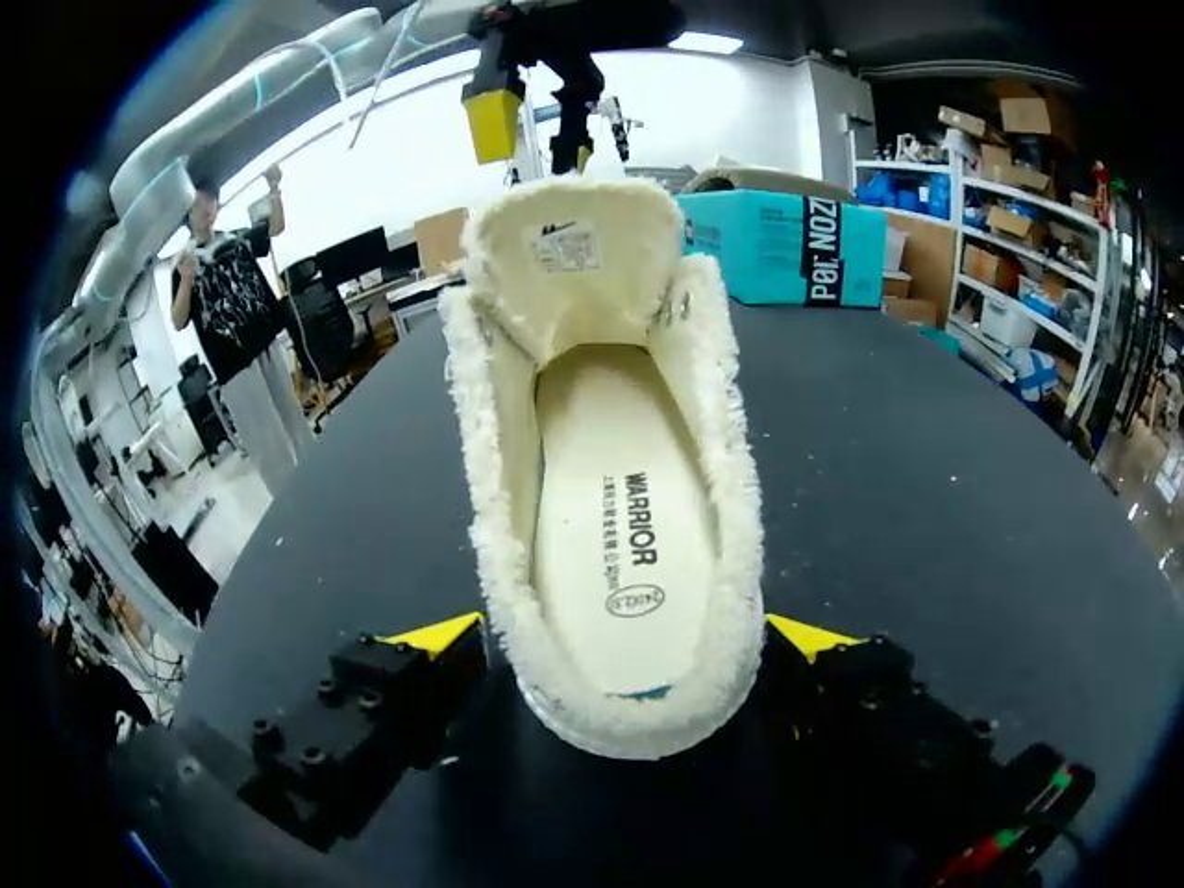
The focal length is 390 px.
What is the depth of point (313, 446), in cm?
27.3
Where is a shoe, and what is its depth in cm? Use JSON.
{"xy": [611, 470], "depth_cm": 13.5}
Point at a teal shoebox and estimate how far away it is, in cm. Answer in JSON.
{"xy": [787, 248], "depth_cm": 37.3}
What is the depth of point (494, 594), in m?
0.088
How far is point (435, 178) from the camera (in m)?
2.156
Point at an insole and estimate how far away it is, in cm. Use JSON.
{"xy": [622, 537], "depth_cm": 11.3}
